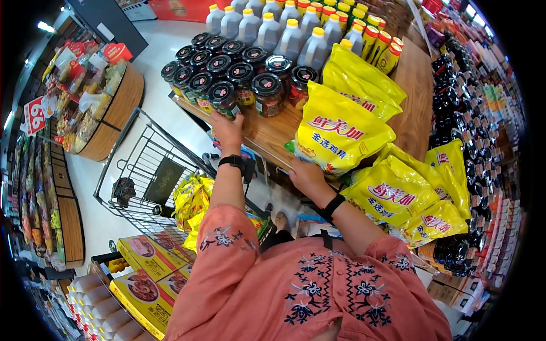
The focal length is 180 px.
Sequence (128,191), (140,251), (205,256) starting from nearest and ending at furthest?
(205,256)
(128,191)
(140,251)

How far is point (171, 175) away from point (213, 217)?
654mm

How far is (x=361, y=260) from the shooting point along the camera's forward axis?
0.940 feet

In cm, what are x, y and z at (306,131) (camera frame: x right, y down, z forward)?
(11.0, -9.6, 43.3)

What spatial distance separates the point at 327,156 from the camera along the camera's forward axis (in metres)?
0.44

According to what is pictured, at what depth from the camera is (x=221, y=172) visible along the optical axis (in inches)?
16.96

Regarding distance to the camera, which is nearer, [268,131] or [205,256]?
[205,256]

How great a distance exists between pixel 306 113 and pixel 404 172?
0.846 ft

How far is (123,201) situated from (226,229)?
0.67 metres

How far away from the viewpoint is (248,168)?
19.30 inches

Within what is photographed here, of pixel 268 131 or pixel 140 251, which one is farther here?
pixel 140 251

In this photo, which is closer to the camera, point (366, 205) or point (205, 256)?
point (205, 256)

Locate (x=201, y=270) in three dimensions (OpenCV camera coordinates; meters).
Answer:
(-0.092, 0.151, 0.217)

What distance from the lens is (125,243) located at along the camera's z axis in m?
0.82

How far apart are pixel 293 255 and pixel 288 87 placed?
50.0 centimetres

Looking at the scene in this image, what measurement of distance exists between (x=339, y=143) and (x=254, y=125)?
0.991 feet

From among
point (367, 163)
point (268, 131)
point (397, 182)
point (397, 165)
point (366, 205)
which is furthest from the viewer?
point (268, 131)

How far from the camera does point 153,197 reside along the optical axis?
814 millimetres

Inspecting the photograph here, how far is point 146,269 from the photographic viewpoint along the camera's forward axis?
0.79 metres

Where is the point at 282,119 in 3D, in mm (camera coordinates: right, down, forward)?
(68, -176, 604)

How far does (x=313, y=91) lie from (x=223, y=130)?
275mm

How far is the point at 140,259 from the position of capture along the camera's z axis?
0.82m

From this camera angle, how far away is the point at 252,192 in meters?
1.48
